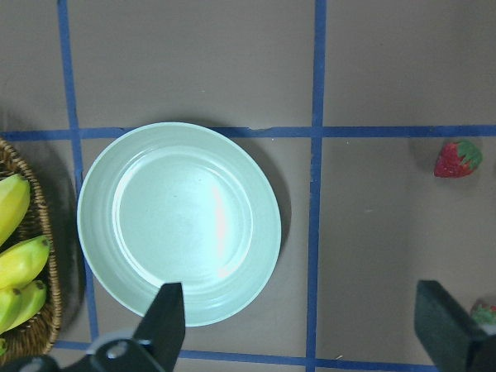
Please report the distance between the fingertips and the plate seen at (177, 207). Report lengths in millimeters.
241
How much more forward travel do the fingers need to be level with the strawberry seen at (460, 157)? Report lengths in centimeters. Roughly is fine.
17
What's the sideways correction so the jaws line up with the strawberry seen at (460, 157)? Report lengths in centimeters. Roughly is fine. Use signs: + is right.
+14
